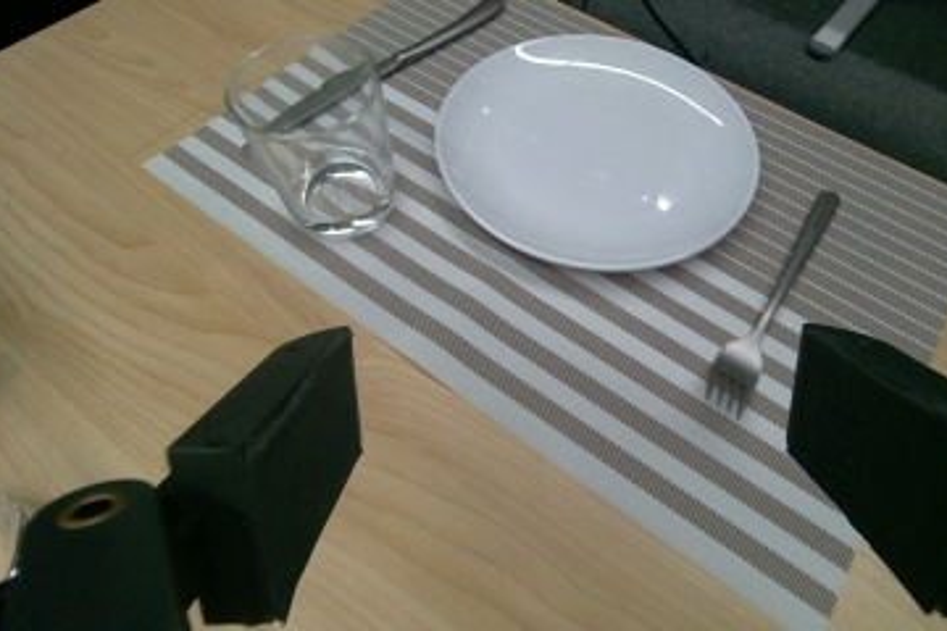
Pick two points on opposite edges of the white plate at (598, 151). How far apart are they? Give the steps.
Physical size ≈ 19.9 cm
Opposite edges: (437, 152), (756, 152)
Size in pixels = 756 - 437 = 319 px
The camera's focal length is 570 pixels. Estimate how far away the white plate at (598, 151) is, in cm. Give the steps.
Depth = focal length × physical size / size in pixels = 570 × 19.9 / 319 = 35.6 cm
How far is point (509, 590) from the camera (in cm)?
24.7
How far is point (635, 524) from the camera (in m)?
0.26
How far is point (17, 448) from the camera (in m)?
0.27
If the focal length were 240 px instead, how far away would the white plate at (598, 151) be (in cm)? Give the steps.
Depth = focal length × physical size / size in pixels = 240 × 19.9 / 319 = 15.0 cm
